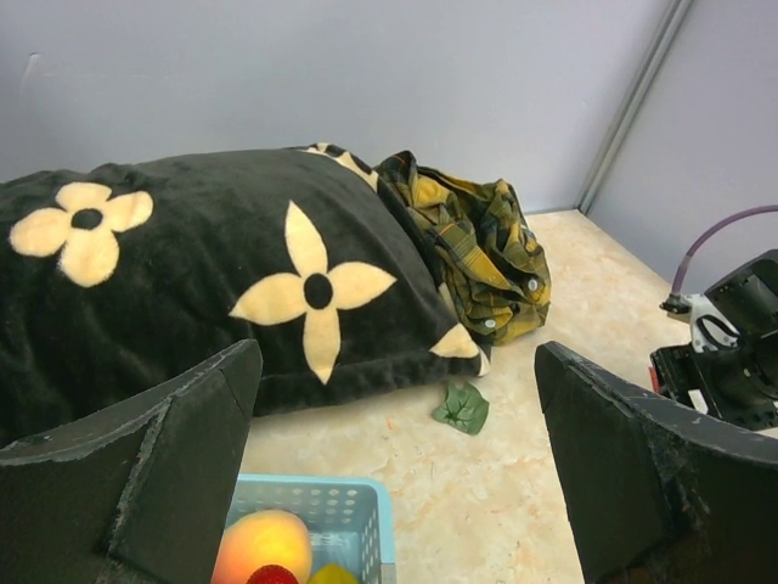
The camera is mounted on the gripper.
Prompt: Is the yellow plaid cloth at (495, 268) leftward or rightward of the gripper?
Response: right

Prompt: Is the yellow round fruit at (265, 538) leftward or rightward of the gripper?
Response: left

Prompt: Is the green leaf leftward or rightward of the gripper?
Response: right

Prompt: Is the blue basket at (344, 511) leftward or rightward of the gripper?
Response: left

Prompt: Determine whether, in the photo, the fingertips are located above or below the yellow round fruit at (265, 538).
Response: above

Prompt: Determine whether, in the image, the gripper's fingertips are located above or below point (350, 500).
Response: above

